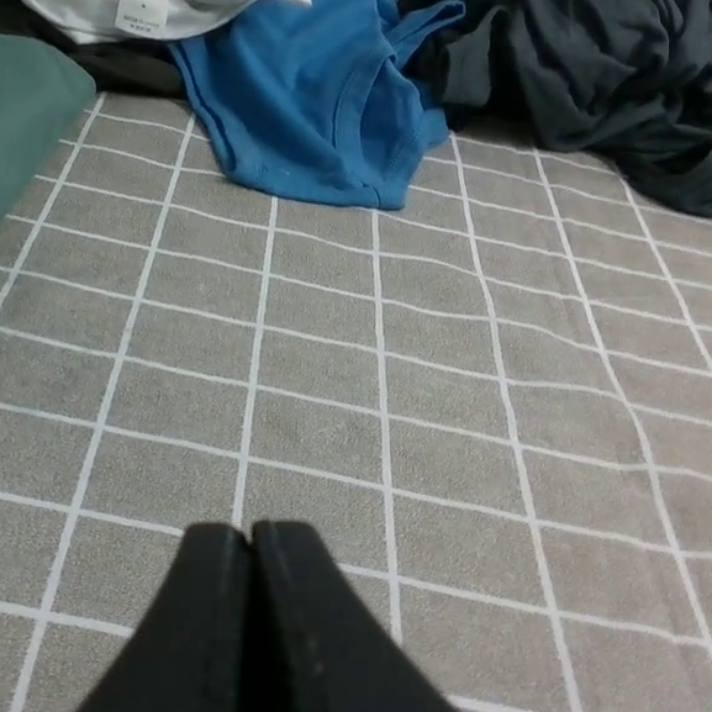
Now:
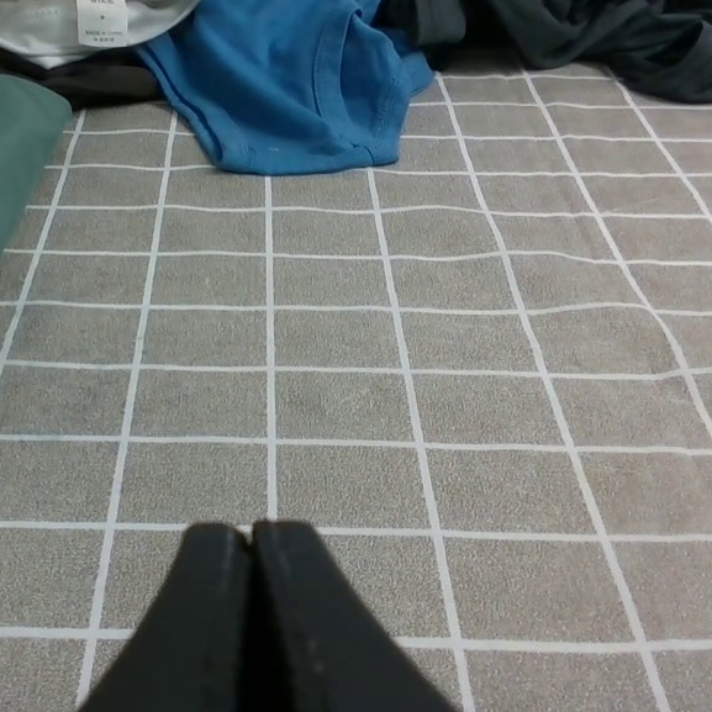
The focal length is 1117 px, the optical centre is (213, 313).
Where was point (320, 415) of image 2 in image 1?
[294, 441]
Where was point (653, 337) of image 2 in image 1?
[624, 428]
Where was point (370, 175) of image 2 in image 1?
[374, 217]
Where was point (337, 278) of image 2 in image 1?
[330, 310]
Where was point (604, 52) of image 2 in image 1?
[614, 147]
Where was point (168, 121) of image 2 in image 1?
[185, 121]
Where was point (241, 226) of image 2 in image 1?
[242, 240]
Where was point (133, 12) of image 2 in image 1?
[175, 8]
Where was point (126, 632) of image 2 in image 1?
[80, 620]
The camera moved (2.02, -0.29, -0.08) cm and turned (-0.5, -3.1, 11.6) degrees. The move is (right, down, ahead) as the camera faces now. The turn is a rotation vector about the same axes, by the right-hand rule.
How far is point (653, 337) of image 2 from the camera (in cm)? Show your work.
In image 1: (624, 428)
Lens distortion: small
Corrected for the turn = (624, 428) rotated by (0.5, 3.1, -11.6) degrees = (708, 328)
Disparity in x = 708 - 653 = 55 px
Pixels from centre = 708 - 213 = 495 px
Depth = (focal length · move right - pixels from centre · move ahead) / disparity = (1117 · 2.02 - 495 · (-0.08)) / 55 = (2256.34 - (-39.6)) / 55 = 2295.94 / 55 = 41.7 cm
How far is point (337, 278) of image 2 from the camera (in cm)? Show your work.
In image 1: (330, 310)
Lens distortion: small
Corrected for the turn = (330, 310) rotated by (0.5, 3.1, -11.6) degrees = (387, 270)
Disparity in x = 387 - 337 = 50 px
Pixels from centre = 387 - 213 = 174 px
Depth = (focal length · move right - pixels from centre · move ahead) / disparity = (1117 · 2.02 - 174 · (-0.08)) / 50 = (2256.34 - (-13.92)) / 50 = 2270.26 / 50 = 45.4 cm
